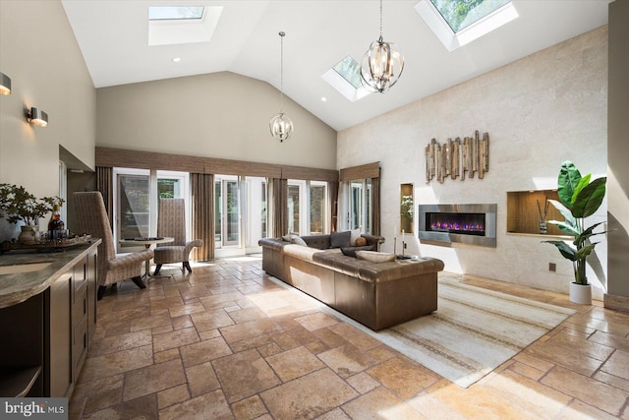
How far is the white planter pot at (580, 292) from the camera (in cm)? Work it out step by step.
Edge pixels: (580, 283), (580, 304)
Real size ≈ 28.0 cm
Size in pixels = 304 - 283 = 21 px
Focal length ≈ 280 px
Depth = focal length * real size / size in pixels = 280 * 28.0 / 21 = 373.3 cm
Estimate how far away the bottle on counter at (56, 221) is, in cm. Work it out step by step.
Edge pixels: (55, 205), (59, 238)
Real size ≈ 27.5 cm
Size in pixels = sqrt((59 - 55)^2 + (238 - 205)^2) = 33 px
Depth = focal length * real size / size in pixels = 280 * 27.5 / 33 = 233.3 cm
